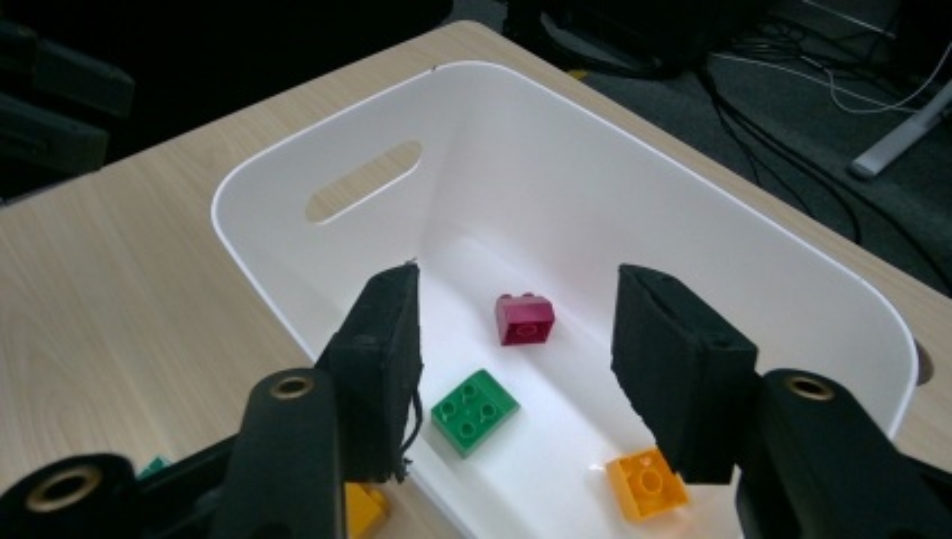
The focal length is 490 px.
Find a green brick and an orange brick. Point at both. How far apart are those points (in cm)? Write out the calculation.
Green brick: pixel (474, 412), depth: about 28.6 cm
Orange brick: pixel (647, 481), depth: about 26.6 cm
Gap in the image plane: about 10.0 cm
Depth gap = 28.6 - 26.6 = 2.0 cm
Total distance = sqrt(gap in the image plane^2 + depth gap^2) = sqrt(10.0^2 + 2.0^2) = 10.2 cm
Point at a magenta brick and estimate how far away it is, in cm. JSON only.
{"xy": [524, 317], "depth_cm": 30.9}
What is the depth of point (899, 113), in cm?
160.1
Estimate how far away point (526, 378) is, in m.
0.319
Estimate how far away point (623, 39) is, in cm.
168.0
